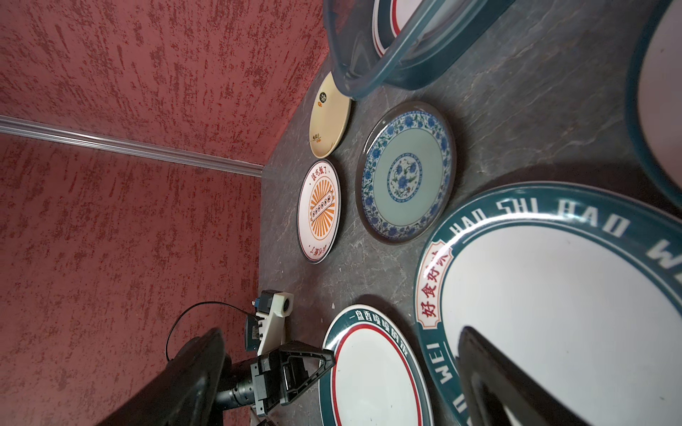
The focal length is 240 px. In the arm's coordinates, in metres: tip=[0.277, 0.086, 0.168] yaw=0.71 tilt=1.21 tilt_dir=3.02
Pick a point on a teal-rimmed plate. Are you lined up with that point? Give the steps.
Teal-rimmed plate: pixel (550, 265)
Going straight down, the gripper lands at: (522, 316)
Error right in the picture: about 0.023 m
Error up in the picture: about 0.032 m
Picture right, in the arm's axes = (cos(yaw), sin(yaw)) = (cos(0.71), sin(0.71)) = (0.758, 0.652)
Picture up, in the arm's axes = (-sin(yaw), cos(yaw)) = (-0.652, 0.758)
Move = error right * picture right + error up * picture up = 0.023 * (0.758, 0.652) + 0.032 * (-0.652, 0.758) = (-0.003, 0.039) m
New position = tip + move = (0.277, 0.086) + (-0.003, 0.039) = (0.274, 0.125) m
Length of the move = sqrt((-0.003)^2 + 0.039^2) = 0.039 m
Lined up (within 0.02 m)? 0.039 >= 0.02, so no
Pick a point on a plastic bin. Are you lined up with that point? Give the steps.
Plastic bin: pixel (446, 24)
Going straight down, the gripper lands at: (522, 316)
Error right in the picture: about 0.002 m
Error up in the picture: about 0.231 m
Picture right, in the arm's axes = (cos(yaw), sin(yaw)) = (cos(0.71), sin(0.71)) = (0.758, 0.652)
Picture up, in the arm's axes = (-sin(yaw), cos(yaw)) = (-0.652, 0.758)
Move = error right * picture right + error up * picture up = 0.002 * (0.758, 0.652) + 0.231 * (-0.652, 0.758) = (-0.149, 0.176) m
New position = tip + move = (0.277, 0.086) + (-0.149, 0.176) = (0.128, 0.262) m
Length of the move = sqrt((-0.149)^2 + 0.176^2) = 0.231 m
Lined up (within 0.02 m)? 0.231 >= 0.02, so no
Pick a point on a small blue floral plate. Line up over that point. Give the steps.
Small blue floral plate: pixel (406, 164)
Going straight down, the gripper lands at: (522, 316)
Error right in the picture: about -0.087 m
Error up in the picture: about 0.146 m
Picture right, in the arm's axes = (cos(yaw), sin(yaw)) = (cos(0.71), sin(0.71)) = (0.758, 0.652)
Picture up, in the arm's axes = (-sin(yaw), cos(yaw)) = (-0.652, 0.758)
Move = error right * picture right + error up * picture up = -0.087 * (0.758, 0.652) + 0.146 * (-0.652, 0.758) = (-0.161, 0.054) m
New position = tip + move = (0.277, 0.086) + (-0.161, 0.054) = (0.116, 0.140) m
Length of the move = sqrt((-0.161)^2 + 0.054^2) = 0.170 m
Lined up before moving (within 0.02 m)? 0.170 >= 0.02, so no
